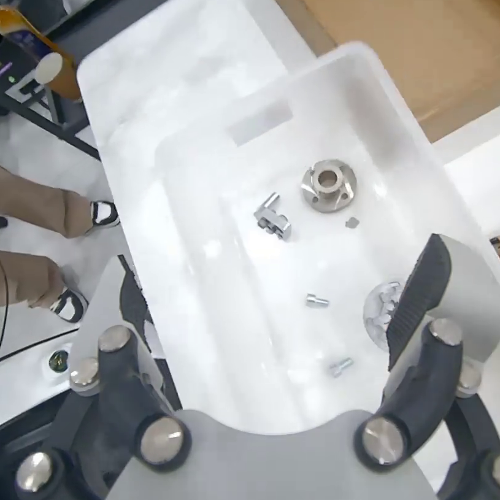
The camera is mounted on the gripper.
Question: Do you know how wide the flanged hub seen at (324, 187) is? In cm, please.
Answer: 5.7 cm.

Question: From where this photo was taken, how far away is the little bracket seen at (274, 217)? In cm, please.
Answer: 31.1 cm.

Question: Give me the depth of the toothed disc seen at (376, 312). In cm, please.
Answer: 28.4 cm.

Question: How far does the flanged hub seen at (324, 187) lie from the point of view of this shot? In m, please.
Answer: 0.301 m.

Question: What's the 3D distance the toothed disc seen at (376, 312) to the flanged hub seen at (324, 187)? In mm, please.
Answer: 133 mm.

